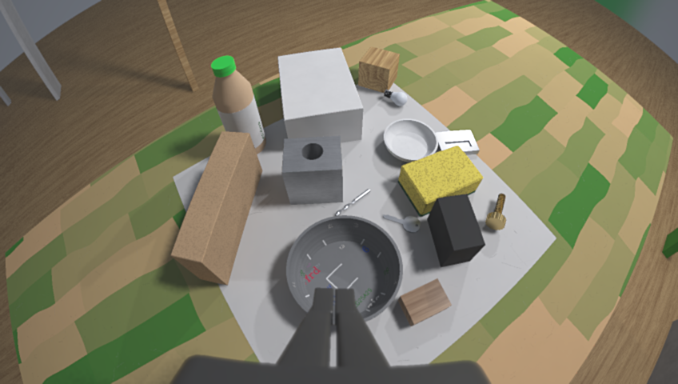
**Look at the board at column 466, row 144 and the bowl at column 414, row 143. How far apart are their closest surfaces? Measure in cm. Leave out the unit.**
0.7

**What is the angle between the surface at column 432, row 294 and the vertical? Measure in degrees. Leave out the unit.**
90

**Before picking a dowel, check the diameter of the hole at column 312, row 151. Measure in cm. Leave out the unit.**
2.7

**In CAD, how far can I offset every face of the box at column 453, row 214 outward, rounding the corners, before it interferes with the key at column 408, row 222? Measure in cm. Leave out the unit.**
1.1

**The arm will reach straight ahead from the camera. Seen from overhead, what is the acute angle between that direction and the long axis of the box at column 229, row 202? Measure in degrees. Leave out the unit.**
10

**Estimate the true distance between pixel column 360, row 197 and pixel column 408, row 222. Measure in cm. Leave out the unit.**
7.4

